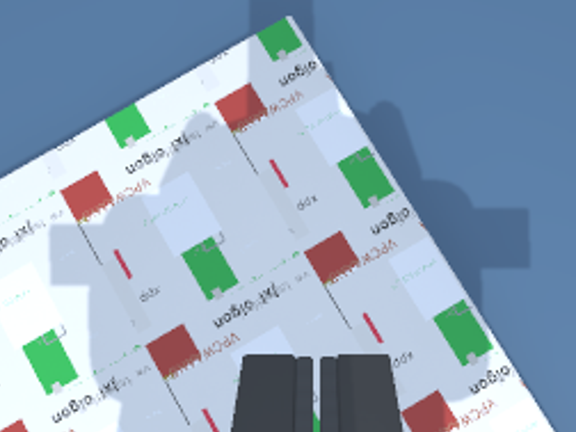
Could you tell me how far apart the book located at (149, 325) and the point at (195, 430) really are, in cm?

3.4 centimetres.

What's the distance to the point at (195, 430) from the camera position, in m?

0.245 metres.

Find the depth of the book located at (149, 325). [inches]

9.9 inches.

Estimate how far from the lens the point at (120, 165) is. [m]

0.262 metres.

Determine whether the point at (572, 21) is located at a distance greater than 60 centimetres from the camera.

No.

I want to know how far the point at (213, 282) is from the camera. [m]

0.254 metres.

